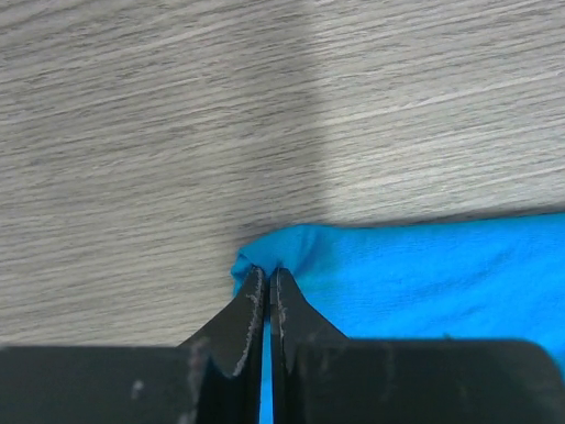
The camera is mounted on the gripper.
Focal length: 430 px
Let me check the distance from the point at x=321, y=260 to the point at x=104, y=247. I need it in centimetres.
Looks like 7.8 cm.
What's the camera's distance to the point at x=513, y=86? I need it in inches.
About 5.3 in.
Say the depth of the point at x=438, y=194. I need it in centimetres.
Looks like 14.6 cm.
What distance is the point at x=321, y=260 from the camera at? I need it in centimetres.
Looks like 15.1 cm.
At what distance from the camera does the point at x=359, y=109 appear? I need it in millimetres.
Close to 139 mm.
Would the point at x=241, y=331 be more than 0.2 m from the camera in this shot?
no
